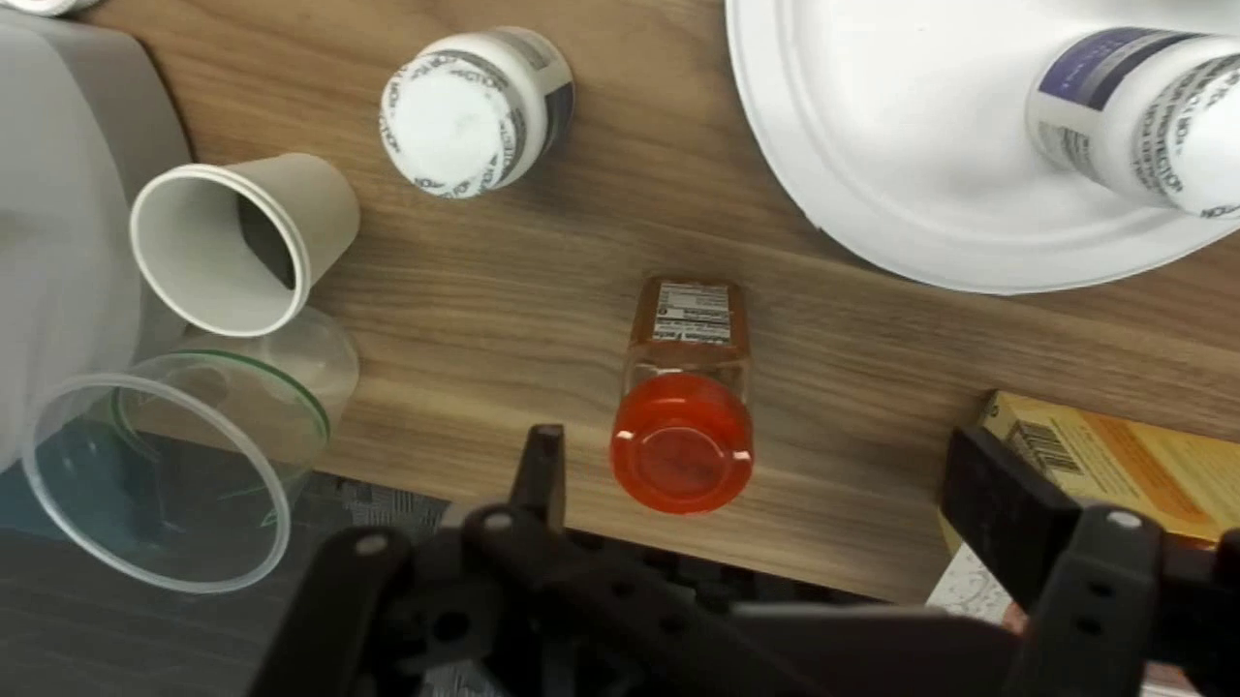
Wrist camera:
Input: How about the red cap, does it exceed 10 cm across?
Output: no
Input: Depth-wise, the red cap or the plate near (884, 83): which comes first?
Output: the red cap
